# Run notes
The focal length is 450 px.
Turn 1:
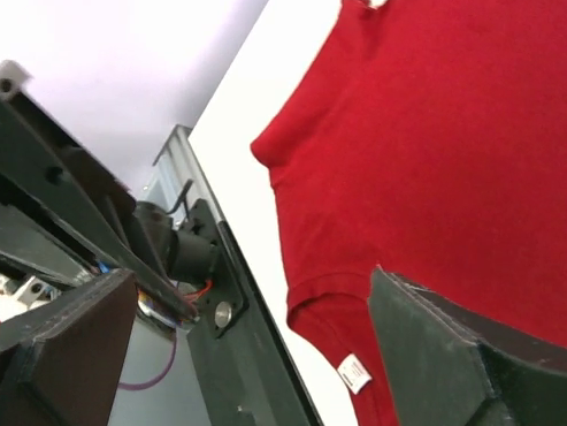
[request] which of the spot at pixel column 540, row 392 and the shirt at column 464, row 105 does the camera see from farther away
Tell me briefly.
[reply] The shirt at column 464, row 105 sits farther back.
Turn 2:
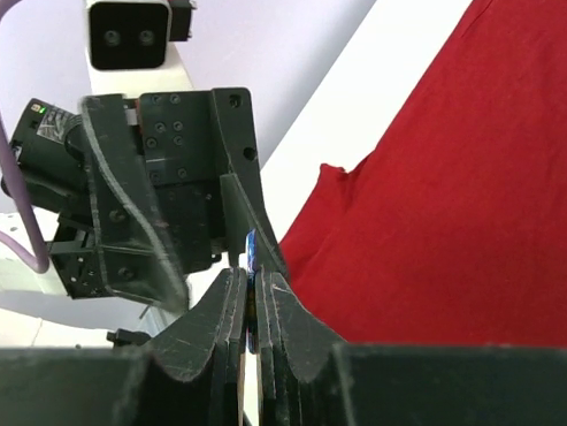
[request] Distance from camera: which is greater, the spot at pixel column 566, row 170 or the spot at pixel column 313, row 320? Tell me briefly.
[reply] The spot at pixel column 566, row 170 is farther.
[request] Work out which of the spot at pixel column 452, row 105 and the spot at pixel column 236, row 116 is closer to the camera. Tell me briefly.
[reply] Closer: the spot at pixel column 236, row 116
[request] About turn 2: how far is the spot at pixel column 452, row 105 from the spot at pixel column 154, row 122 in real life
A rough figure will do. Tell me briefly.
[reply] The distance is about 0.40 meters.
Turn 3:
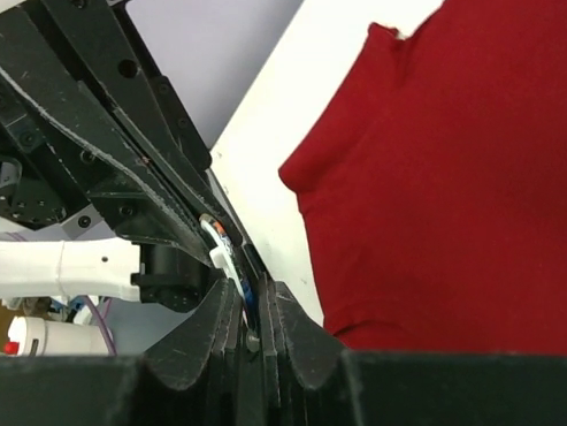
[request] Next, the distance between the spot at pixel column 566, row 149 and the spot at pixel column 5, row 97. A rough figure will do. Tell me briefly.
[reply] My estimate is 0.37 meters.
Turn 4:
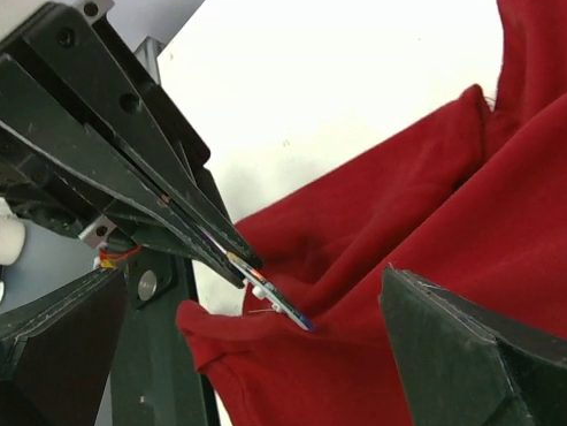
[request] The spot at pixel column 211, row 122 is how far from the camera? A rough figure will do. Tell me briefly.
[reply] I'd estimate 0.47 meters.
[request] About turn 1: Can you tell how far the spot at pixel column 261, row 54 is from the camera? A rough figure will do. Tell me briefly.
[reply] It's roughly 0.63 meters from the lens.
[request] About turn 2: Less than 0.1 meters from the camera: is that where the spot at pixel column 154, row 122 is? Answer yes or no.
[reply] No
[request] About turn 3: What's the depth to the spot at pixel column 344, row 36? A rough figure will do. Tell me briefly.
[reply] 0.56 meters.
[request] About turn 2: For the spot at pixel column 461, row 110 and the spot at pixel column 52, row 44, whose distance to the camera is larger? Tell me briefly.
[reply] Looks like the spot at pixel column 52, row 44.
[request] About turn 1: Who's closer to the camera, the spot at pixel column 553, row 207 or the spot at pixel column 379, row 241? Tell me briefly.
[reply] I'd say the spot at pixel column 553, row 207.
